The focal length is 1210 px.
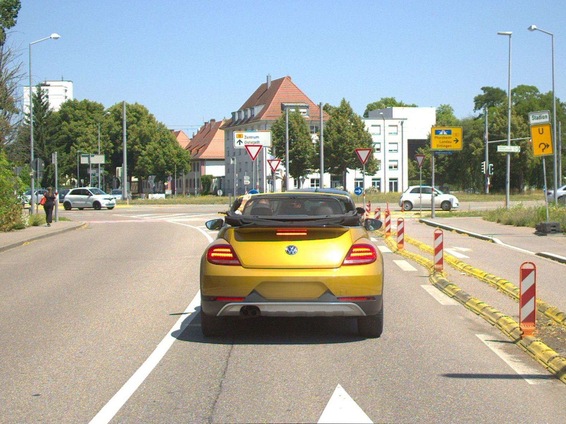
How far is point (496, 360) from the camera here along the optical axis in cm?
1054

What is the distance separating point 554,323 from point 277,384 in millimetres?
5009

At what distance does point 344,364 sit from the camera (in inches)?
405

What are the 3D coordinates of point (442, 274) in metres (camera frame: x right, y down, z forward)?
(2.59, 1.01, 19.67)

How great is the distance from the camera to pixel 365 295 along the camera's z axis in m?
11.0

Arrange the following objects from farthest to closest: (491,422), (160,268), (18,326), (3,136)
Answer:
(3,136) → (160,268) → (18,326) → (491,422)

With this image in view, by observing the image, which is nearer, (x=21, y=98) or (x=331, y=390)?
(x=331, y=390)

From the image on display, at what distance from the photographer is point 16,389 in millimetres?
9291

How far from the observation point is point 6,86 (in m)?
50.3

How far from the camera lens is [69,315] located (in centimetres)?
1461

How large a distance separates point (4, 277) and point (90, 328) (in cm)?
876

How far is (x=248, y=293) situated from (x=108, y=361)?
1384 mm

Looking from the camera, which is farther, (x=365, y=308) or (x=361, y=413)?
(x=365, y=308)

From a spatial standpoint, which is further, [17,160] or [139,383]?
[17,160]

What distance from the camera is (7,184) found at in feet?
143

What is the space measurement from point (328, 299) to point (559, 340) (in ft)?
8.56

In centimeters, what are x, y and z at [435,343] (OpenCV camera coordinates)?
(147, 126, 1170)

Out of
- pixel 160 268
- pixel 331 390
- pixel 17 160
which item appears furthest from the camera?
pixel 17 160

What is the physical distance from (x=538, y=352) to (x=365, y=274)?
1.71 meters

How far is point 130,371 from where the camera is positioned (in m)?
10.1

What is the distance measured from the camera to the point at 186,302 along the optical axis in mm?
15700

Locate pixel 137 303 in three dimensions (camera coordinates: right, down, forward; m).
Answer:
(-1.89, 1.18, 15.80)

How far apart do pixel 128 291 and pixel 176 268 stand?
15.8 feet
